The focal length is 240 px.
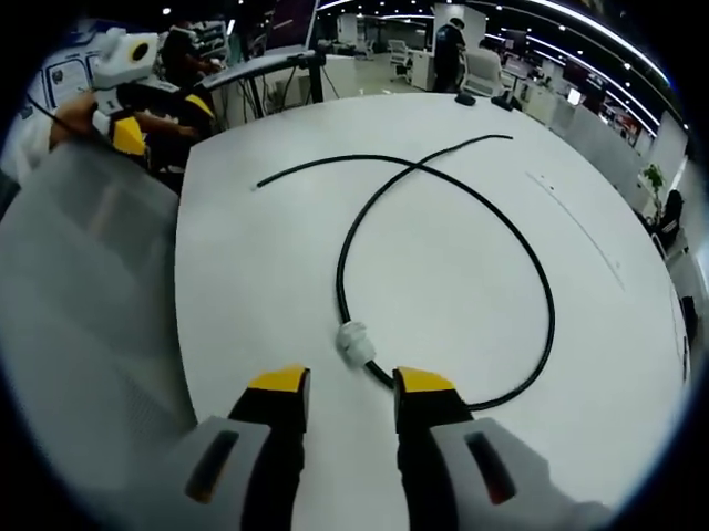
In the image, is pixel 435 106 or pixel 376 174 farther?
pixel 435 106

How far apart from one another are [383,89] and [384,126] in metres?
3.653

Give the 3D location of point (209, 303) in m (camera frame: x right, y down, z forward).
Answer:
(-0.139, 0.036, 0.192)

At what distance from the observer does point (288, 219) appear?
249 millimetres

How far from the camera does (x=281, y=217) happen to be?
0.827ft

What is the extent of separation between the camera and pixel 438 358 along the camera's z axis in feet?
0.539

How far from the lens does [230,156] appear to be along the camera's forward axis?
1.147ft

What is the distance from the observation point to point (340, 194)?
0.272 m

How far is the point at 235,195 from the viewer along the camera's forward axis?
11.07 inches

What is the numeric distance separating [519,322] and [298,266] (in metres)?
0.218

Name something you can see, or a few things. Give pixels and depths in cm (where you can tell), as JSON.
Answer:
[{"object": "gland", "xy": [355, 342], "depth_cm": 15.7}, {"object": "cable", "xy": [547, 289]}]

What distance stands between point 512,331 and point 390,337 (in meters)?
0.116

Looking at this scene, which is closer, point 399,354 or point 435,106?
point 399,354

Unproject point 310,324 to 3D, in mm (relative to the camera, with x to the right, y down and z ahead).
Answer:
(-36, 47, 183)

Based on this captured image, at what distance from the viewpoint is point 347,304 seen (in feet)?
0.632

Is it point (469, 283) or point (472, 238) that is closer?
point (469, 283)

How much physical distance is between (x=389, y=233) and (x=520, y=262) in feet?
0.505

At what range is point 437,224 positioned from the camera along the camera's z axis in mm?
244
